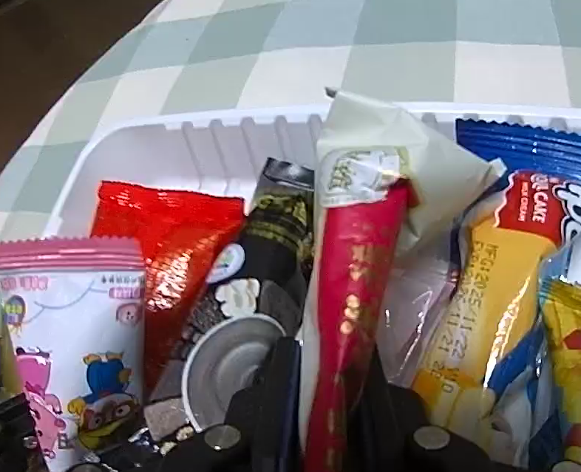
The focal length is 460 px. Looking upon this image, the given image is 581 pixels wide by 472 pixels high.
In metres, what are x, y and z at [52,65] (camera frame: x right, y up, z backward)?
(-0.953, 0.668, -1.527)

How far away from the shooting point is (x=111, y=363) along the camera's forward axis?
0.393ft

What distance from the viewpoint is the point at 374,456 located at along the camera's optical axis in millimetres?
72

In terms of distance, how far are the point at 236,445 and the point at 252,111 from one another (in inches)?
5.30

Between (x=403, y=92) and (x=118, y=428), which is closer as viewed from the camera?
(x=118, y=428)

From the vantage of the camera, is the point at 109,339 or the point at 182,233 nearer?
the point at 109,339

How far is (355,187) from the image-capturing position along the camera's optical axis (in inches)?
3.79

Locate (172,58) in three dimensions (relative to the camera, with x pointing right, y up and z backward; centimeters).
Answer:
(-7.7, 11.3, -26.9)

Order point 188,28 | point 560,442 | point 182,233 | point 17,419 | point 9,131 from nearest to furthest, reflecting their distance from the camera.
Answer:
1. point 560,442
2. point 17,419
3. point 182,233
4. point 188,28
5. point 9,131

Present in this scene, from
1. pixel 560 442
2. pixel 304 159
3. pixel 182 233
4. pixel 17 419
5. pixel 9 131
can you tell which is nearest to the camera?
pixel 560 442

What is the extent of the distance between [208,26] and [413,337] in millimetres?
246

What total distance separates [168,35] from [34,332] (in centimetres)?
24.1

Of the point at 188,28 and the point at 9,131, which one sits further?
the point at 9,131

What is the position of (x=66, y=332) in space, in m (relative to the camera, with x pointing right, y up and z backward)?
(-0.063, -0.027, -0.114)

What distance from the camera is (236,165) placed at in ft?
0.639

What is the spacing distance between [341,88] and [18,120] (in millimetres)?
1659

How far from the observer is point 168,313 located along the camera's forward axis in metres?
0.146

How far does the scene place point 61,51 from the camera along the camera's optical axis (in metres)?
1.547

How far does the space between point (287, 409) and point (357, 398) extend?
0.046 ft

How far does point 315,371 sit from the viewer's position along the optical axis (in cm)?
8.8

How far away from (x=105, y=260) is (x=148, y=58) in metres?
0.210

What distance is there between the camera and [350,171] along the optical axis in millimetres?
97

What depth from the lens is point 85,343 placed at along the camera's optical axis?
0.116 metres
